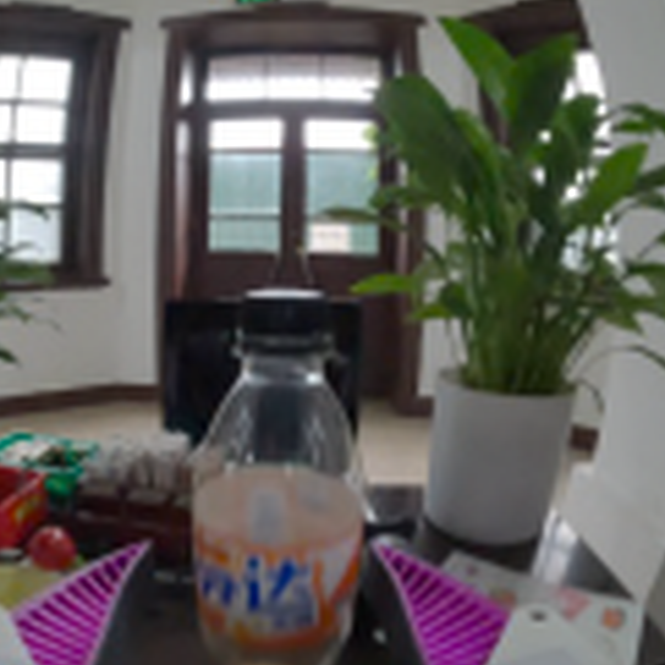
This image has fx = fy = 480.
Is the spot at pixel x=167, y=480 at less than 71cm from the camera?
Yes
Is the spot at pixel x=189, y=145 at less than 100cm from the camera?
No
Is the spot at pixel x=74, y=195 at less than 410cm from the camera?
Yes
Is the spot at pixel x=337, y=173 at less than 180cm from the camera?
No
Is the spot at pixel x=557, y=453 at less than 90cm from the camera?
Yes
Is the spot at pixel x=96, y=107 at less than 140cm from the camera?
No
